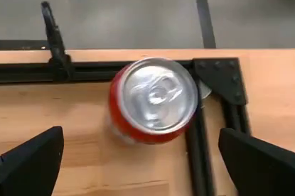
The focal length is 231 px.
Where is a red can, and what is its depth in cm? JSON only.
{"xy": [154, 107], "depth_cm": 21.8}
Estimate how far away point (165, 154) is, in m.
0.273
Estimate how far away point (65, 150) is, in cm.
25.8
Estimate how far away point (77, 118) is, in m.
0.269
